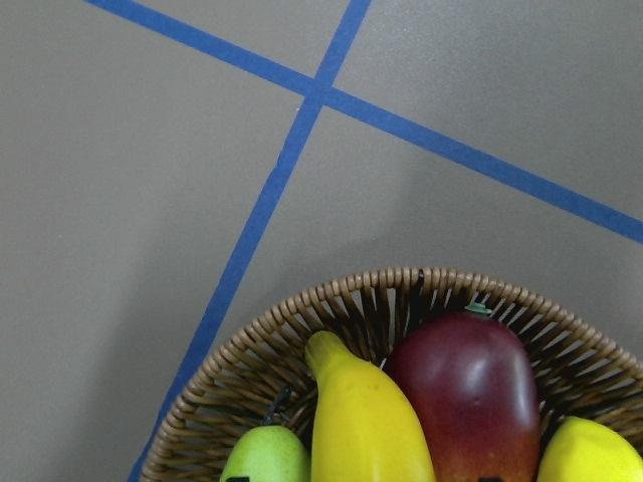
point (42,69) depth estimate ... 23.9 cm
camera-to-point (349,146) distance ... 23.2 cm
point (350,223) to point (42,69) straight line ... 17.8 cm
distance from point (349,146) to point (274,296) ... 8.4 cm
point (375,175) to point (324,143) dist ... 3.0 cm
